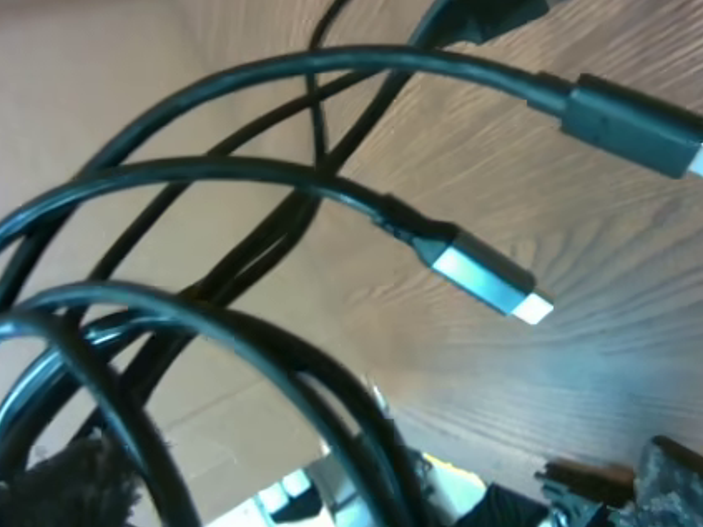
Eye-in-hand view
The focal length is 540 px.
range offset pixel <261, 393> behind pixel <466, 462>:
15 cm
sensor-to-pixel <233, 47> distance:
73 cm
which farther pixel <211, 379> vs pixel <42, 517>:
pixel <211, 379>
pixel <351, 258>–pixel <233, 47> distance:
33 cm
